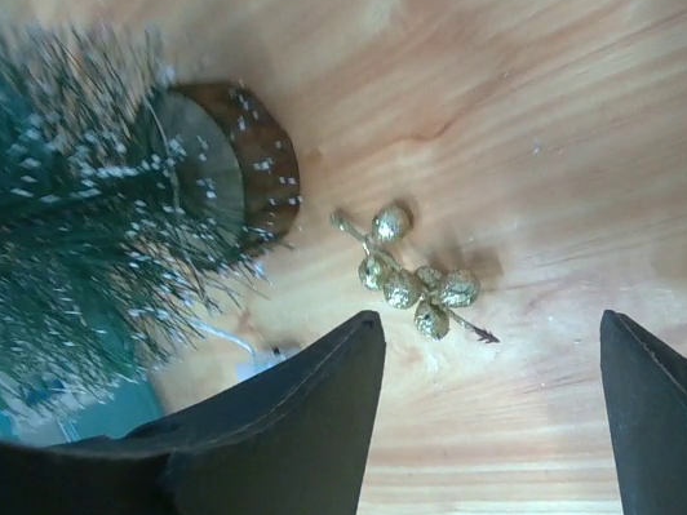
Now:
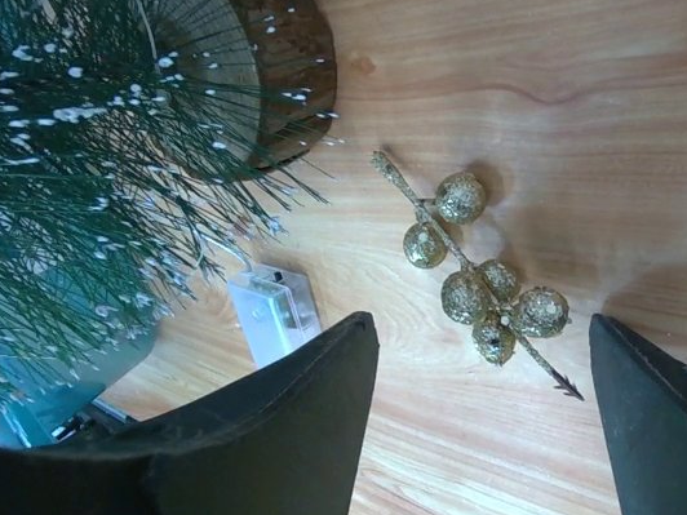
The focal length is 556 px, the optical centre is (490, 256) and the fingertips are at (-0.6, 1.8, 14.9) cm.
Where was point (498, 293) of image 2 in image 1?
[429, 286]
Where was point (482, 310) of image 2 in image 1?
[417, 298]
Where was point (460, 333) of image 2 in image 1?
[419, 347]
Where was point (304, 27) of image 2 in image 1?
[270, 137]
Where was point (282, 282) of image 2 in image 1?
[279, 353]
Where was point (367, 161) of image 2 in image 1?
[327, 225]
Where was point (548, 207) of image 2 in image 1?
[450, 212]
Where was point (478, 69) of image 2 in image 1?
[385, 131]
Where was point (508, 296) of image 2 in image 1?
[436, 286]
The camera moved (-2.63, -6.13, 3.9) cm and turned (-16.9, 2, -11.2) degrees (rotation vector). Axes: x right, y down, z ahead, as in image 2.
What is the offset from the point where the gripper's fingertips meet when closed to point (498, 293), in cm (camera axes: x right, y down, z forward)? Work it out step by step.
In image 1: (429, 286)
Lens distortion: small
Without the rotation = (429, 286) rotated by (16.9, -2, 11.2) degrees = (419, 105)
Disparity in y = 105 − 293 = -188 px
Pixels from centre = 105 − 256 = -151 px
Depth = (focal length × move down − pixels from centre × move ahead) / disparity = (556 × (-6.13) − (-151) × 3.9) / (-188) = (-3408.28 − (-588.9)) / (-188) = -2819.38 / (-188) = 15.0 cm
Right of the camera = (x − centre x) × depth / focal length = (498 − 490) × 15.0 / 556 = 0.2 cm
Down from the camera = (y − centre y) × depth / focal length = (293 − 256) × 15.0 / 556 = 1.0 cm
From the fingertips = (right, down, depth) − fingertips = (0.2, 1.0, 15.0) − (-0.6, 1.8, 14.9) = (0.8, -0.8, 0.1) cm
Would the fingertips close on that exact spot? maybe
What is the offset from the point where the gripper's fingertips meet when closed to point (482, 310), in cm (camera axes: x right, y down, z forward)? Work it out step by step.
In image 1: (417, 298)
Lens distortion: small
Without the rotation = (417, 298) rotated by (16.9, -2, 11.2) degrees = (404, 115)
Disparity in y = 115 − 310 = -195 px
Pixels from centre = 115 − 256 = -141 px
Depth = (focal length × move down − pixels from centre × move ahead) / disparity = (556 × (-6.13) − (-141) × 3.9) / (-195) = (-3408.28 − (-549.9)) / (-195) = -2858.38 / (-195) = 14.7 cm
Right of the camera = (x − centre x) × depth / focal length = (482 − 490) × 14.7 / 556 = -0.2 cm
Down from the camera = (y − centre y) × depth / focal length = (310 − 256) × 14.7 / 556 = 1.4 cm
From the fingertips = (right, down, depth) − fingertips = (-0.2, 1.4, 14.7) − (-0.6, 1.8, 14.9) = (0.4, -0.4, -0.2) cm
Would the fingertips close on that exact spot? yes
